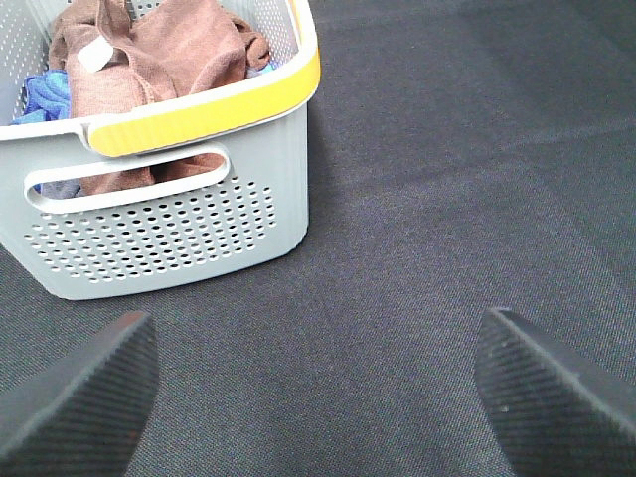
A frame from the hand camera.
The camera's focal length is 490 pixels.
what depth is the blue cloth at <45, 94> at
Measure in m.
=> It's 0.470 m away.
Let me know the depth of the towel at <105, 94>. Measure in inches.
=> Close to 17.6 in.
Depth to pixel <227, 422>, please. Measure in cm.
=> The depth is 34.9 cm.
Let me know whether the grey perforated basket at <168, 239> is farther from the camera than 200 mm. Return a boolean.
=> True
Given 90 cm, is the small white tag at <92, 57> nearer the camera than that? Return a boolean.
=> True
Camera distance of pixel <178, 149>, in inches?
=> Somewhere near 11.8 in.
